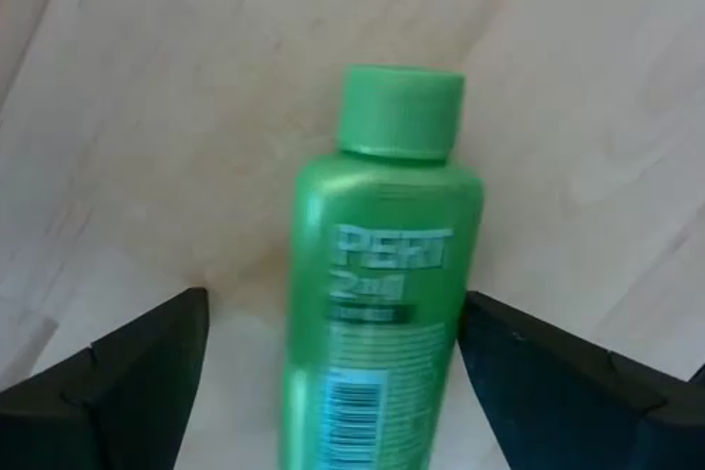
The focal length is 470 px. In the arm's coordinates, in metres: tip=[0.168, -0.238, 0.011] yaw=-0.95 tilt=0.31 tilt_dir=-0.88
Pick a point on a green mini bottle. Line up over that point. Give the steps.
Green mini bottle: pixel (384, 287)
Going straight down, the gripper lands at: (329, 314)
Offset right in the picture: about 0.003 m
Offset up in the picture: about 0.015 m
Picture right, in the arm's axes = (cos(yaw), sin(yaw)) = (cos(-0.95), sin(-0.95)) = (0.582, -0.813)
Picture up, in the arm's axes = (-sin(yaw), cos(yaw)) = (0.813, 0.582)
Move = offset right * picture right + offset up * picture up = 0.003 * (0.582, -0.813) + 0.015 * (0.813, 0.582) = (0.014, 0.006) m
New position = tip + move = (0.168, -0.238) + (0.014, 0.006) = (0.182, -0.232) m
Length of the move = sqrt(0.014^2 + 0.006^2) = 0.015 m
Already lined up (within 0.02 m)? 0.015 < 0.02, so yes
